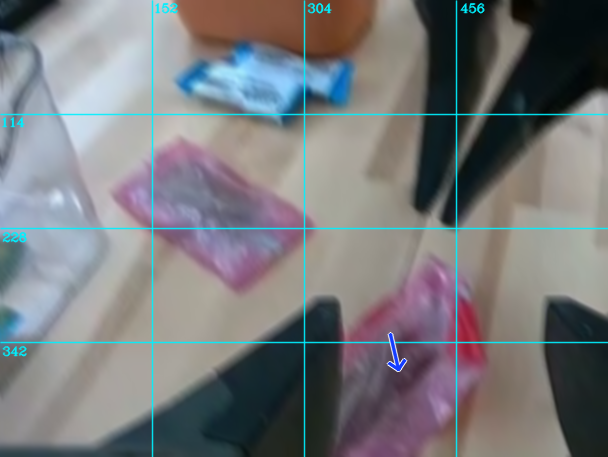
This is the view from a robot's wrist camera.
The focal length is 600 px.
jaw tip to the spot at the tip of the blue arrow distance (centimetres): 15.6
